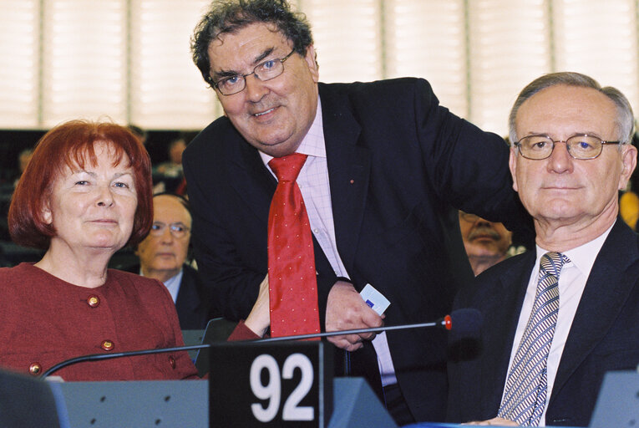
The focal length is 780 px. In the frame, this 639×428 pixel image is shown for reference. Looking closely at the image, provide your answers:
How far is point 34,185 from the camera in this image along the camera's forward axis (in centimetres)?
218

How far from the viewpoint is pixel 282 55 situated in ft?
7.84

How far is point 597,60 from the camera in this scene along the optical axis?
7.47m

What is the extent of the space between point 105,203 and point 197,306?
1898 millimetres

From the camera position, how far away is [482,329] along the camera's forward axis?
2146 millimetres

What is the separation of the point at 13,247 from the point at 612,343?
4678mm

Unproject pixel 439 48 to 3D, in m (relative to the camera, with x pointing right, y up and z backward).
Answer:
(1.16, 1.60, -7.55)

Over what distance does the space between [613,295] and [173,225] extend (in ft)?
9.54

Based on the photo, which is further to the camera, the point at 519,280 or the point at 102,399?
the point at 519,280

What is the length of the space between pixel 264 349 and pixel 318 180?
4.19 ft

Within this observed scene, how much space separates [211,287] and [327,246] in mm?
425

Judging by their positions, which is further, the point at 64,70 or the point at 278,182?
the point at 64,70

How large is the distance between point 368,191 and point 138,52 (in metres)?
5.66

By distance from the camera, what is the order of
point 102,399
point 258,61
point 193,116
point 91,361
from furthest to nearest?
point 193,116
point 258,61
point 91,361
point 102,399

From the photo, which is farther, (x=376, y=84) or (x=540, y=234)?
(x=376, y=84)

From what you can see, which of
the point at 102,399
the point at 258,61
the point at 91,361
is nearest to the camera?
the point at 102,399

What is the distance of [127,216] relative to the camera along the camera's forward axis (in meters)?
2.23

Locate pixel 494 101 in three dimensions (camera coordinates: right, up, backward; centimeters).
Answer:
(167, 107, -747)

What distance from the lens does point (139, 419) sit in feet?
4.55

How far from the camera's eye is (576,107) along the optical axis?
6.78 feet

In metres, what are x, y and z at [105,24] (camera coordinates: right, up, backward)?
(-2.08, 1.84, -7.59)

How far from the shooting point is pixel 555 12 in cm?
757

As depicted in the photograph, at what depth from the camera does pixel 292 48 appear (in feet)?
7.98
